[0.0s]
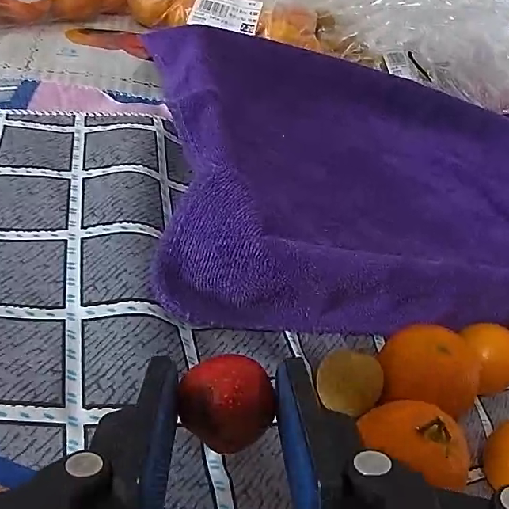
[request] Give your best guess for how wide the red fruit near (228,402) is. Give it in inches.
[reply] about 0.9 in
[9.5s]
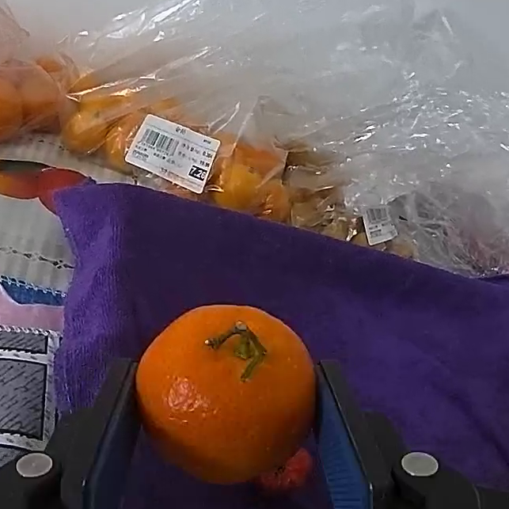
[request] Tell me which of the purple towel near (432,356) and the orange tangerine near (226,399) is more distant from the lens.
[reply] the purple towel
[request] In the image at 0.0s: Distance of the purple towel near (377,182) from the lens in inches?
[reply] about 11.1 in
